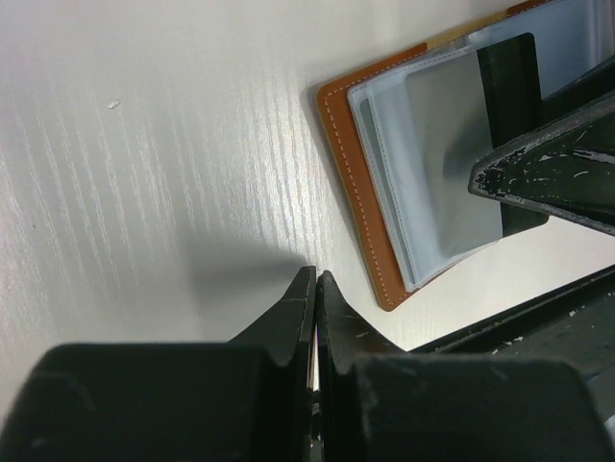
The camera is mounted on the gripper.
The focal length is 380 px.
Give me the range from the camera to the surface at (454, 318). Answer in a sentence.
I'd say 20.2 centimetres.
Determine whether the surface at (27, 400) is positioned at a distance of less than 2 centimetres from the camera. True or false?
false
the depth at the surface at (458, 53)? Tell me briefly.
Close to 14.7 centimetres.
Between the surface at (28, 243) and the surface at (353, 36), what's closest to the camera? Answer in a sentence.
The surface at (28, 243) is closest.
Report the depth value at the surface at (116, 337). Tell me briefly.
Somewhere near 12.5 centimetres.
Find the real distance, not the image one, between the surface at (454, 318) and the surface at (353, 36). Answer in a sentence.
I'd say 14.8 centimetres.
